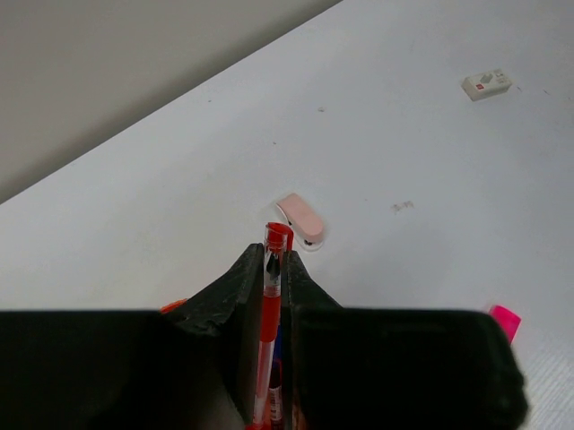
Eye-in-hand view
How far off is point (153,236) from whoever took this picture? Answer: 39 centimeters
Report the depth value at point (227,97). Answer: 48 centimeters
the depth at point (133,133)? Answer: 45 centimeters
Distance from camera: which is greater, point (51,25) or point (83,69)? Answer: point (83,69)
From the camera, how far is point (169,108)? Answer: 47 centimeters
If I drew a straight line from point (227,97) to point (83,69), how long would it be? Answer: 17 centimeters
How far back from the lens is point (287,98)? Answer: 48 centimeters
